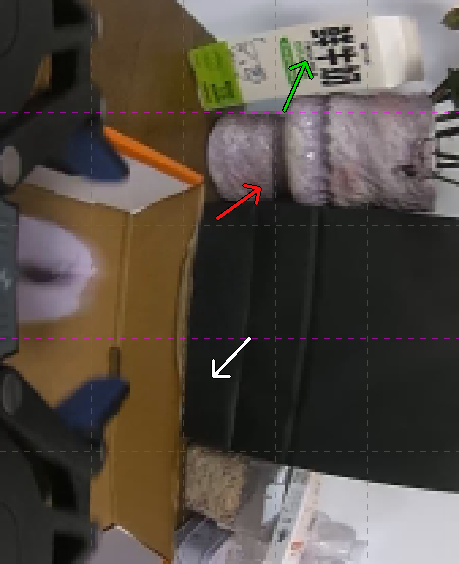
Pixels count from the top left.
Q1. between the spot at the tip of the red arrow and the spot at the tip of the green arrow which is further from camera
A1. The spot at the tip of the red arrow.

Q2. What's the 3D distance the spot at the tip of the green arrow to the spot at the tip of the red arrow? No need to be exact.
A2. 144 millimeters.

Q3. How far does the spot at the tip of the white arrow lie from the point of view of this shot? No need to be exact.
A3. 388 millimeters.

